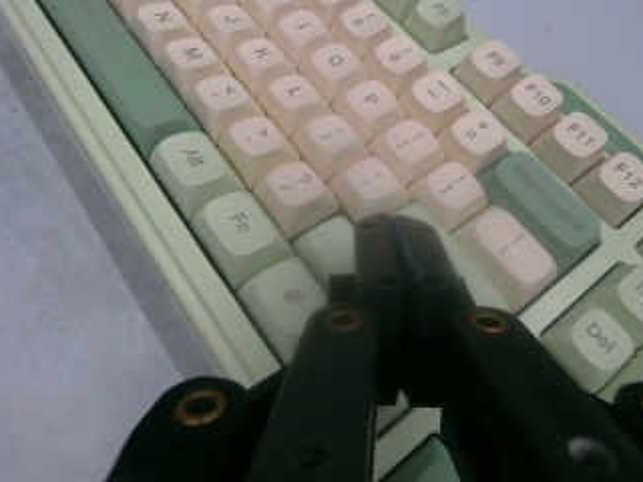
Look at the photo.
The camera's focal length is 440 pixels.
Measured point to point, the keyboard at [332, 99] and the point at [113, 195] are 3 inches apart.
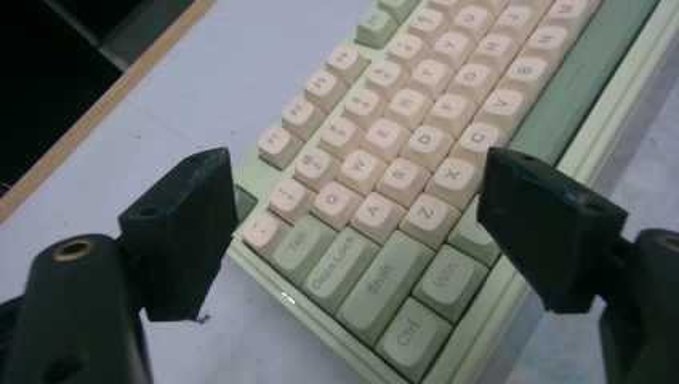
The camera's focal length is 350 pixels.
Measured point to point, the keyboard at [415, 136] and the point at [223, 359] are 5 inches apart.
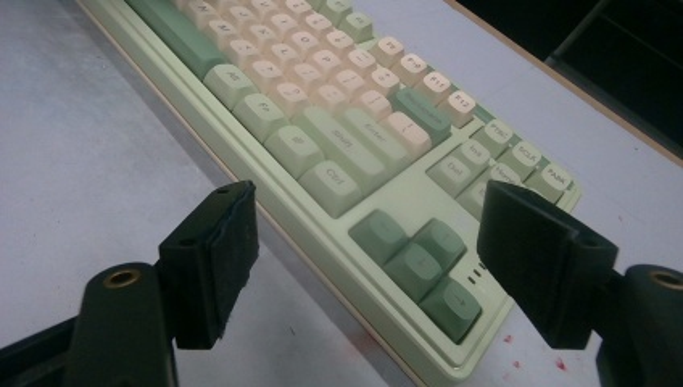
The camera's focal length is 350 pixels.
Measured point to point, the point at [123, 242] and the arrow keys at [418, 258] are 4 inches apart.
